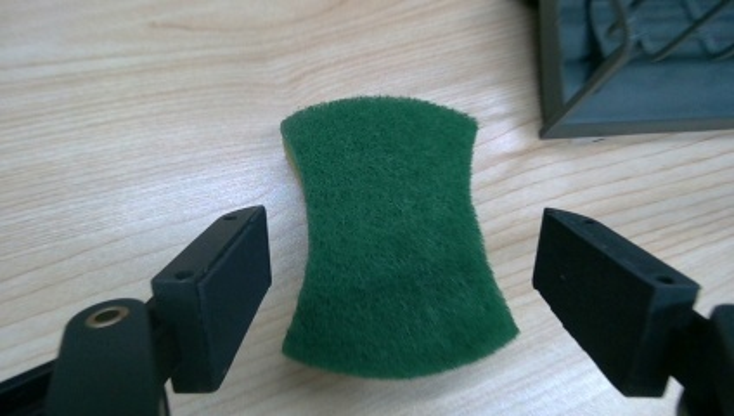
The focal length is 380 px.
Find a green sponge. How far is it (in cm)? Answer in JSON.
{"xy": [400, 316], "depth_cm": 12.0}
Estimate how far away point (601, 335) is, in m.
0.08
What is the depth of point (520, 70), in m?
0.19
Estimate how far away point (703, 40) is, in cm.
14.5
